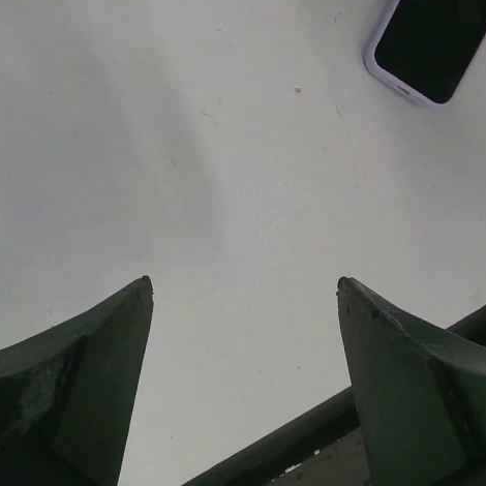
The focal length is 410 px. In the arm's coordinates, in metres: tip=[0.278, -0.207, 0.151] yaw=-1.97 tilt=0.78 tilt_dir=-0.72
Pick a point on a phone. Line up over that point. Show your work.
Phone: pixel (436, 35)
Going straight down, the gripper lands at: (185, 238)
Gap right in the picture ≈ 0.189 m
Gap up in the picture ≈ 0.147 m
Picture right, in the arm's axes = (cos(yaw), sin(yaw)) = (cos(-1.97), sin(-1.97)) = (-0.389, -0.921)
Picture up, in the arm's axes = (-sin(yaw), cos(yaw)) = (0.921, -0.389)
Move = gap right * picture right + gap up * picture up = 0.189 * (-0.389, -0.921) + 0.147 * (0.921, -0.389) = (0.062, -0.231) m
New position = tip + move = (0.278, -0.207) + (0.062, -0.231) = (0.340, -0.438) m
Length of the move = sqrt(0.062^2 + (-0.231)^2) = 0.239 m
Lined up before moving (within 0.02 m)? 0.239 >= 0.02, so no
